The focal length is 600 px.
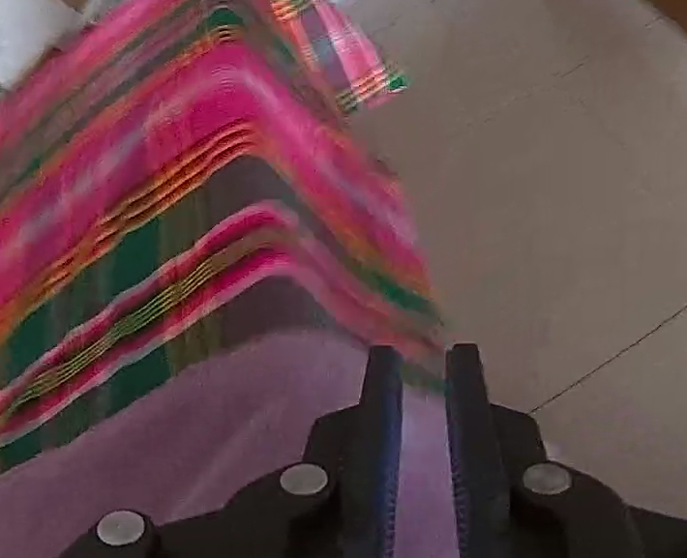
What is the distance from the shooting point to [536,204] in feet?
3.367

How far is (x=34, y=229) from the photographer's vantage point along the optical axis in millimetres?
344

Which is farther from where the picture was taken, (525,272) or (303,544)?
(525,272)

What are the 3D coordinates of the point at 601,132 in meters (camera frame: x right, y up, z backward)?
(0.491, 0.276, -1.034)

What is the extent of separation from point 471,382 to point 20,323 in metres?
0.271

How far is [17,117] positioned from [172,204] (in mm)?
394

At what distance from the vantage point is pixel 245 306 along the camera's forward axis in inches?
8.14

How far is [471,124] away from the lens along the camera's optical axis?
1.218 meters

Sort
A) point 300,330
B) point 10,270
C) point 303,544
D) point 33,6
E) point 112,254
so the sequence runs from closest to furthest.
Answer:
point 303,544, point 300,330, point 112,254, point 10,270, point 33,6

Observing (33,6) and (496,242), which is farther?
(33,6)

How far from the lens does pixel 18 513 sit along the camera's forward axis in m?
0.188

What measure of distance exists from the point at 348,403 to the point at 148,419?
69 mm

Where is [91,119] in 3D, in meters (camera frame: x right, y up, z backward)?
(-0.187, 0.110, -0.395)

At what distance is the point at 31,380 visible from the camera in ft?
0.838

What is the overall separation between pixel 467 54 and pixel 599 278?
73.0 centimetres

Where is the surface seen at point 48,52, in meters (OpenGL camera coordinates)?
(-0.739, 0.520, -1.250)

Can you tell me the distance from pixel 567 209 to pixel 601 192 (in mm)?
69

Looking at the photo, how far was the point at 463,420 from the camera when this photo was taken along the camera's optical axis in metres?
0.096

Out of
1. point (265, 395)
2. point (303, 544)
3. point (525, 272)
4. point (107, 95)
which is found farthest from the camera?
point (525, 272)

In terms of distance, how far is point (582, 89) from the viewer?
3.641 feet

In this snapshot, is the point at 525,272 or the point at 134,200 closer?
the point at 134,200

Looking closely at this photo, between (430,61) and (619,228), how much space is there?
2.396 ft

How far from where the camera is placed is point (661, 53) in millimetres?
1048
